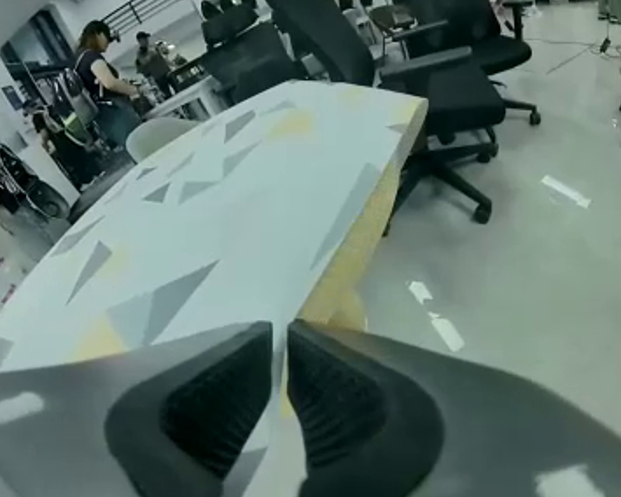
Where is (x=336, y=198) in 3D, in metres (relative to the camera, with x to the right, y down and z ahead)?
(0.018, -0.033, 0.174)

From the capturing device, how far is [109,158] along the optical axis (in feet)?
12.372

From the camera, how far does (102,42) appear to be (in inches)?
46.60

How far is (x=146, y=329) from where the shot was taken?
158 millimetres

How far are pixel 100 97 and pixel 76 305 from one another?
1.816 metres

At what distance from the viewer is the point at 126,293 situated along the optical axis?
0.193 metres

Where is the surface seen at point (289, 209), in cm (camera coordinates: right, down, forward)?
(-1.5, -2.8, 18.6)

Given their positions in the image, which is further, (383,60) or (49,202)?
(383,60)

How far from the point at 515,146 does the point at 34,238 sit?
13.141 ft

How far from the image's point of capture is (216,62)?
1207mm

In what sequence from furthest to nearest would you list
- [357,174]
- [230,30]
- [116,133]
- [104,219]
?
[116,133]
[230,30]
[104,219]
[357,174]

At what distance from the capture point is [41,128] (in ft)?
7.365

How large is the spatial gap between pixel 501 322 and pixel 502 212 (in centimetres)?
44.0

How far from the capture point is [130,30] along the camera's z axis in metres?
4.993

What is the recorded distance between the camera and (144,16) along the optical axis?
192.92 inches

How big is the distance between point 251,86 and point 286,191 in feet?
4.631
